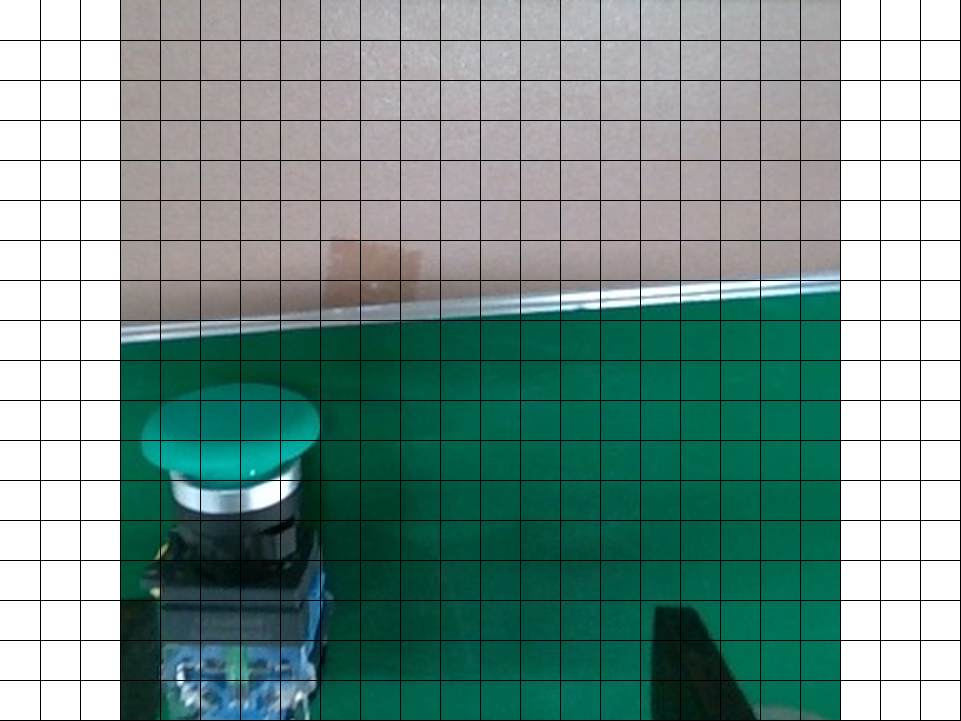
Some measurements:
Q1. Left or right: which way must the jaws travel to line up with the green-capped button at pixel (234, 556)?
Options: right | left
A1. left

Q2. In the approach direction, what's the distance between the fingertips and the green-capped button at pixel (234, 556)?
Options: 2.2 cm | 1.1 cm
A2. 2.2 cm

